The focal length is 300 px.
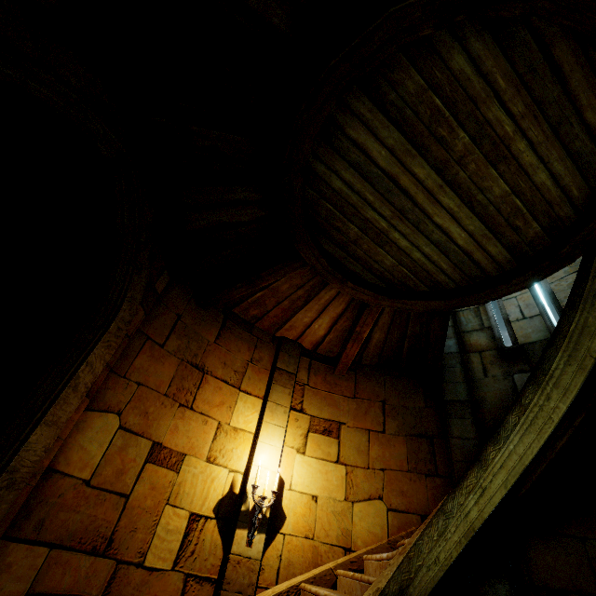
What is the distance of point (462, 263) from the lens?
4.11 meters

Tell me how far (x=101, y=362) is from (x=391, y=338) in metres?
4.95

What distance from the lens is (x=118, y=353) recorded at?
13.7 ft

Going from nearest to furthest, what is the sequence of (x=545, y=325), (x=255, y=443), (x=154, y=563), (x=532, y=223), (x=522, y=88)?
(x=522, y=88) → (x=532, y=223) → (x=154, y=563) → (x=255, y=443) → (x=545, y=325)

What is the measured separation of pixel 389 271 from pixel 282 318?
2.55 m

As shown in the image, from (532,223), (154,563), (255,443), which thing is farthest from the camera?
(255,443)

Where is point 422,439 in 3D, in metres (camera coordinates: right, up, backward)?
(2.40, -2.72, -5.75)

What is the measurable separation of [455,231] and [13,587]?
238 inches

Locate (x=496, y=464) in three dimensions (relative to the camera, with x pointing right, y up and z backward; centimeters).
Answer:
(204, -170, -305)

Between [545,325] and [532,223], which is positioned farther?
[545,325]

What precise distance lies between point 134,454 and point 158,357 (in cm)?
137

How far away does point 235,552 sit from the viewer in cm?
420

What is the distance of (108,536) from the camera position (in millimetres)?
3566

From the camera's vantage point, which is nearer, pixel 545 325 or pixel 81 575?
pixel 81 575

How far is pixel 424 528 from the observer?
2791mm

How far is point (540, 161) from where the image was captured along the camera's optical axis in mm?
3047

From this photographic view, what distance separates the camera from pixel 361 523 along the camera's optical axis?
495cm

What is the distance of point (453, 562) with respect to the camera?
289 centimetres

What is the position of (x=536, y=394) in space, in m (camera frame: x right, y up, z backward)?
(2.55, -1.03, -3.18)

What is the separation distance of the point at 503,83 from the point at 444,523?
13.3 feet

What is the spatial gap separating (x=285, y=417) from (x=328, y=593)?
8.55ft

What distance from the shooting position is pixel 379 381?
665 centimetres

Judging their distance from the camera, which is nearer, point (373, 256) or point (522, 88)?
point (522, 88)
